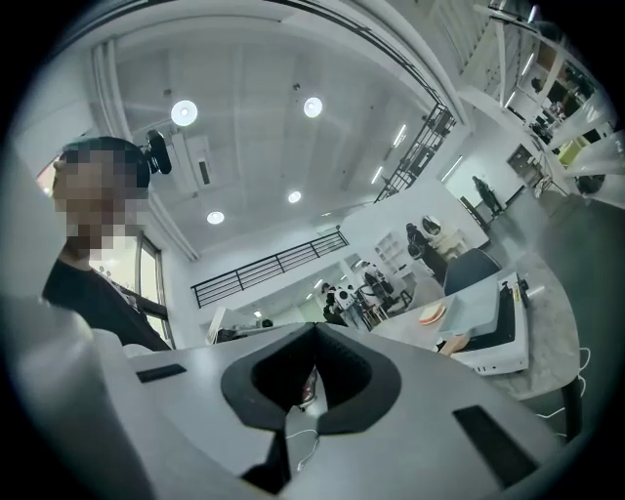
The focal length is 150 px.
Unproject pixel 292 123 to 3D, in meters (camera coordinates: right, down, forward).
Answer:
(-0.616, -3.356, 3.135)

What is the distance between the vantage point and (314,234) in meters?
5.75

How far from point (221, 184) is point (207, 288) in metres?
2.96

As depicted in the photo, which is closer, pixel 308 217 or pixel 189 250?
pixel 189 250

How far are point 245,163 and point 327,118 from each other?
268.0 centimetres

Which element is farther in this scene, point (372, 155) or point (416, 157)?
point (372, 155)

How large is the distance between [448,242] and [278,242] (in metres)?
4.96

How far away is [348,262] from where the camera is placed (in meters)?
5.34

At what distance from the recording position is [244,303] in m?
3.77

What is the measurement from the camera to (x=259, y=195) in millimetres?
4270

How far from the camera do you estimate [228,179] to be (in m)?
3.31

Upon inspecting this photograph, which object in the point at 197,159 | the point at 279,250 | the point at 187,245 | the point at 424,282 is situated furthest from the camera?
the point at 279,250

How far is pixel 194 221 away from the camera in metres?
3.41

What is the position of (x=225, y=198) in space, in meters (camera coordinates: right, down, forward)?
(-2.544, -1.469, 3.622)

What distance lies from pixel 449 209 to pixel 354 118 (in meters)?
3.90

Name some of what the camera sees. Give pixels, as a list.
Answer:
- stove (503, 353)

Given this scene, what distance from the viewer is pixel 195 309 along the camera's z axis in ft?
10.61

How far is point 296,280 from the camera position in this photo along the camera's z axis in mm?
4505
